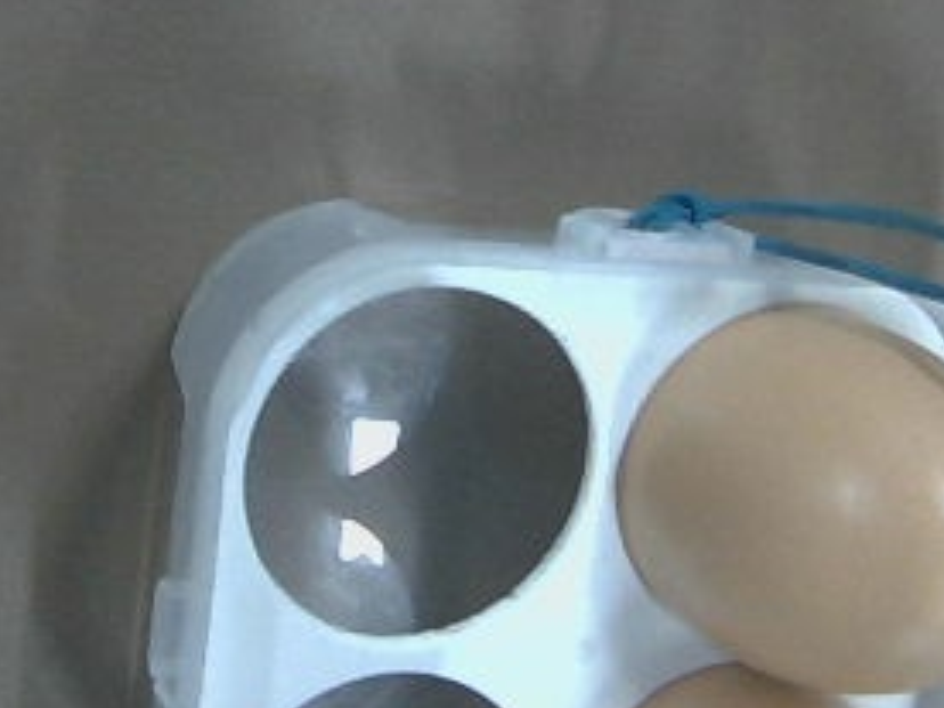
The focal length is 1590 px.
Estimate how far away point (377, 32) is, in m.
0.203
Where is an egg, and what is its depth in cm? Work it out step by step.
Position in the image: (822, 494)
Edges: (759, 663), (918, 345)
Span in pixels = √((918 - 759)² + (663 - 345)²) = 356 px
Real span ≈ 4.0 cm
Distance = focal length · real span / span in pixels = 1590 · 4.0 / 356 = 17.9 cm
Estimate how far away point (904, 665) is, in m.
0.172
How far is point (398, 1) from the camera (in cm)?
20.4
